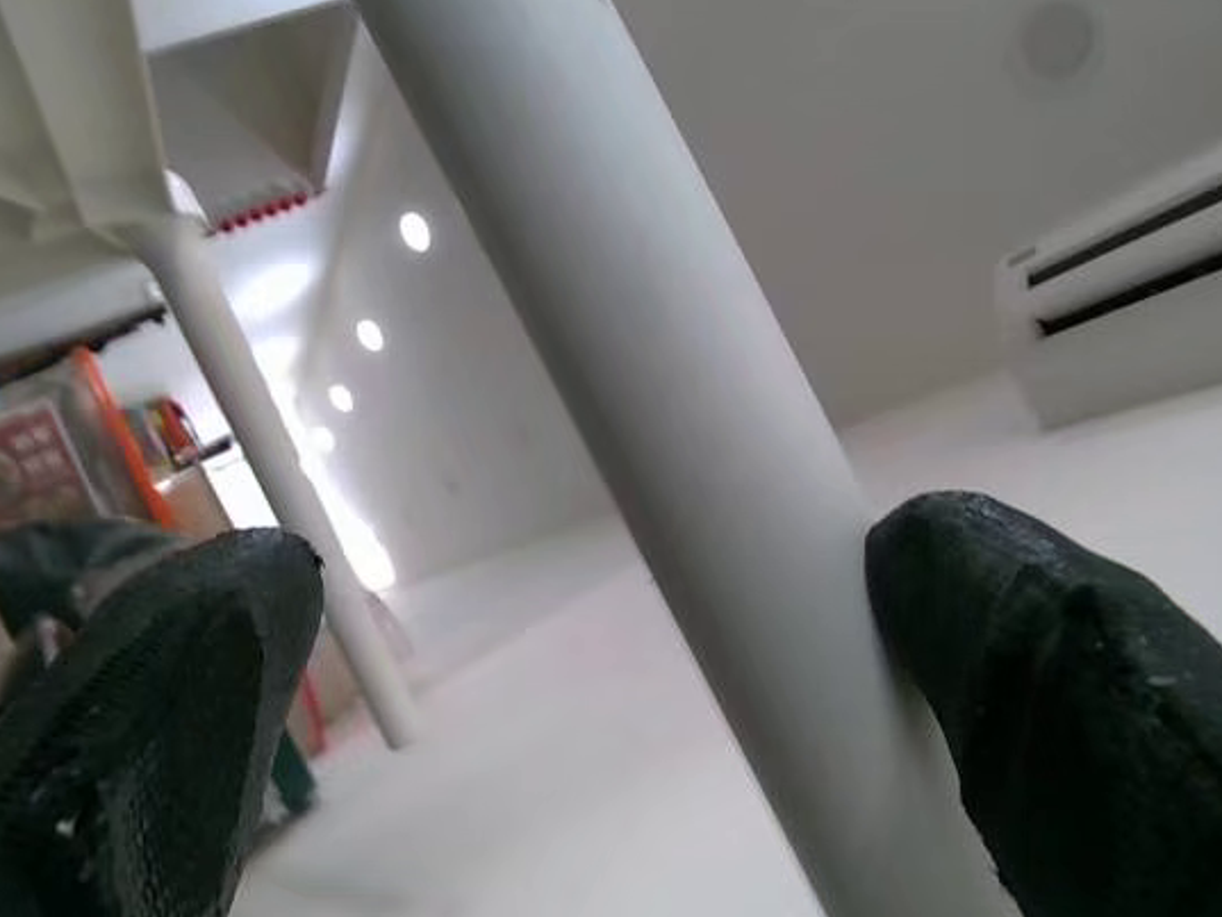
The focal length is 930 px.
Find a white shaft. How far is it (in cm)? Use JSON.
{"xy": [483, 1], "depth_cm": 8.7}
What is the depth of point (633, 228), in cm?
8.9
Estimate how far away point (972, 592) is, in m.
0.078
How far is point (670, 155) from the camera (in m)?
0.091
